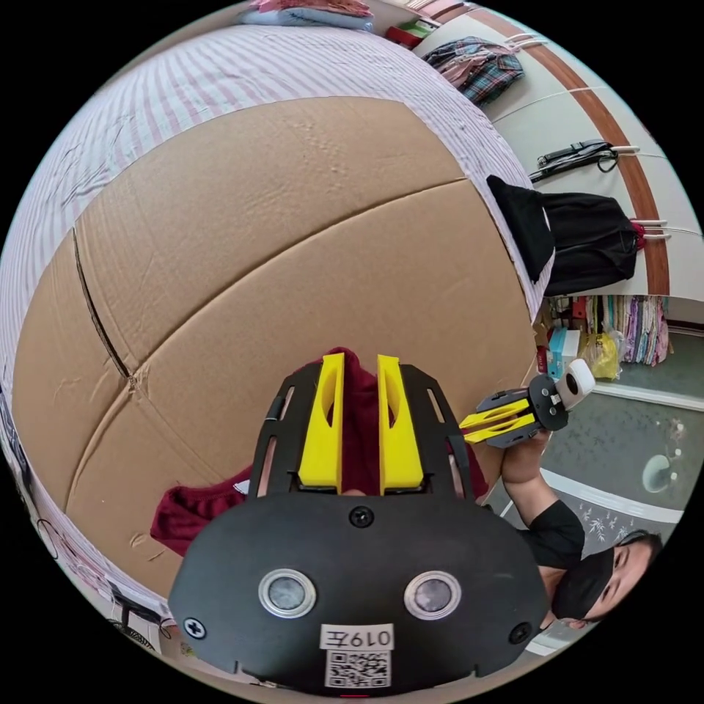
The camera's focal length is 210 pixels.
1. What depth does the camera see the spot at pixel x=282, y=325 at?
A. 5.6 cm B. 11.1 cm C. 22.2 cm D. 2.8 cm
C
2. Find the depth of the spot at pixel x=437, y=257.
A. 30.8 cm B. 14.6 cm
A
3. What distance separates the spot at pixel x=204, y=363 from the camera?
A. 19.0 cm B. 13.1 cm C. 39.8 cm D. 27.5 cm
A
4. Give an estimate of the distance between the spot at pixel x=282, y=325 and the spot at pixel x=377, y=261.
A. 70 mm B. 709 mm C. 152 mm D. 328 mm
C
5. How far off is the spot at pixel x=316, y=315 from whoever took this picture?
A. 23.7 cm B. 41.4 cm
A
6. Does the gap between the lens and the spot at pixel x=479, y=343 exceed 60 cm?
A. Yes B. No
B
